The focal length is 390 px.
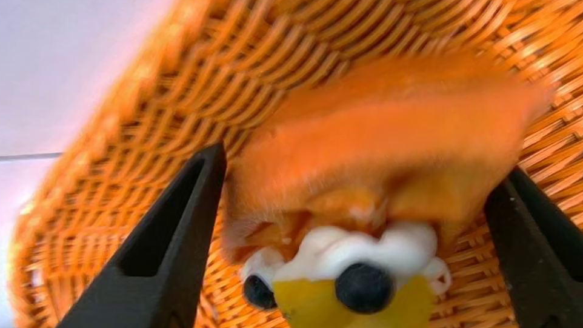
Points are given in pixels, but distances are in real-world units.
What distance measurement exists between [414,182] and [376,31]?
57mm

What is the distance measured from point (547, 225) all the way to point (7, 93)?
0.149 metres

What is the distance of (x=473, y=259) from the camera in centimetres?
14.1

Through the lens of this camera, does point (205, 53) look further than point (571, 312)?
Yes

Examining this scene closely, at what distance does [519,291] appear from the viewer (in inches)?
3.42

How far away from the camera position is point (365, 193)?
9.0cm

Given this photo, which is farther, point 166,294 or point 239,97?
point 239,97

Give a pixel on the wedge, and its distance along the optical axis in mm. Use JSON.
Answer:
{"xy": [383, 161], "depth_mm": 88}

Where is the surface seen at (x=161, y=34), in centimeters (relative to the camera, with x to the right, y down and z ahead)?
(-3.7, -3.6, 11.4)

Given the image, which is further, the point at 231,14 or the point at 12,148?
the point at 12,148

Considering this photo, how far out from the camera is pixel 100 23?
0.112m

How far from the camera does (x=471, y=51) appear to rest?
128mm

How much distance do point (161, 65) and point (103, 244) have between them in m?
0.123

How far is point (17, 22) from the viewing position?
101mm

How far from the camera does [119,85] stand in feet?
0.424

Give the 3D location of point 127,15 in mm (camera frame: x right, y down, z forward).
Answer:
(-45, -41, 113)

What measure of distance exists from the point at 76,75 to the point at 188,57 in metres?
0.037

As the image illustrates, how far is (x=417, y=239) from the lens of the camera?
89 millimetres
